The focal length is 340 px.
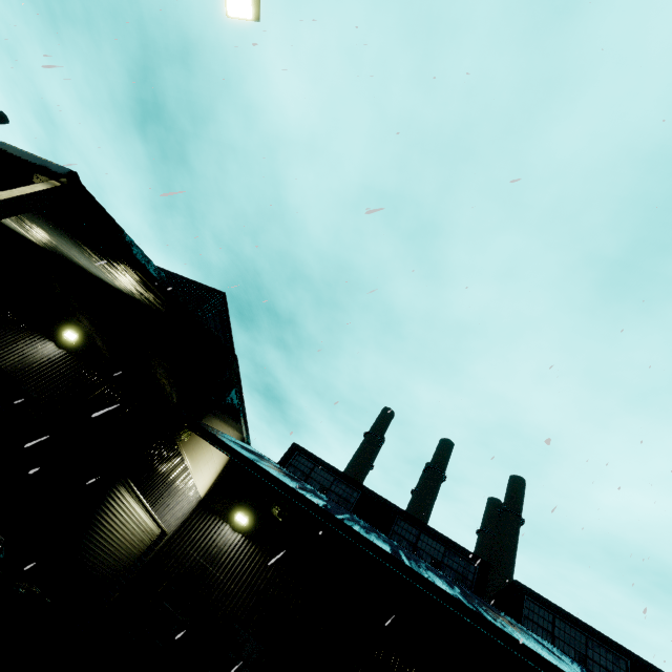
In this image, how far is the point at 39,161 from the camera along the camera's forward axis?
5.28m

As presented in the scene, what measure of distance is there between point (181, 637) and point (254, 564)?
2711 mm

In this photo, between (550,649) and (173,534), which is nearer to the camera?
(550,649)

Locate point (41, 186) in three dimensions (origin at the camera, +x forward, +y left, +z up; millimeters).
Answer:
(4984, 4369, 2220)

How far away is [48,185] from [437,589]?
980 cm

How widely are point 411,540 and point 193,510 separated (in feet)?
32.3

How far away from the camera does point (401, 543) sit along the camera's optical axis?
15617 millimetres

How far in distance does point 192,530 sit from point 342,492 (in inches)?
288

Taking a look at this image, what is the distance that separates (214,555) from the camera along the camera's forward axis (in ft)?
39.1

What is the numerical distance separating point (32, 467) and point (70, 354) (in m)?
3.70

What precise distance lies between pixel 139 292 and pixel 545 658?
12.3m

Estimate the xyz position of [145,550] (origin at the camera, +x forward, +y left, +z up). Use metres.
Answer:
(11.52, 6.54, -7.36)

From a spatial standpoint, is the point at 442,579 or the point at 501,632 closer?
the point at 501,632

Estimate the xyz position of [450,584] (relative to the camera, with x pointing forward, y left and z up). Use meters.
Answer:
(9.49, -3.25, -7.02)

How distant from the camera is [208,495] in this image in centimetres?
1338

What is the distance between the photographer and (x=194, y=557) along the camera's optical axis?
11836 mm

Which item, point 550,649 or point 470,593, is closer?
point 550,649

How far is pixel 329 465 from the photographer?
17.9 meters

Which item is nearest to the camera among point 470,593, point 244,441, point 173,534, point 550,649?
point 550,649

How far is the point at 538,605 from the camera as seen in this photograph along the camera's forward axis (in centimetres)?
1436

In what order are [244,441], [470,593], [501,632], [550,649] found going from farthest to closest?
[244,441], [470,593], [550,649], [501,632]

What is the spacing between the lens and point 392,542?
11.4 m

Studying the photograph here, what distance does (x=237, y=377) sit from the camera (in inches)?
453
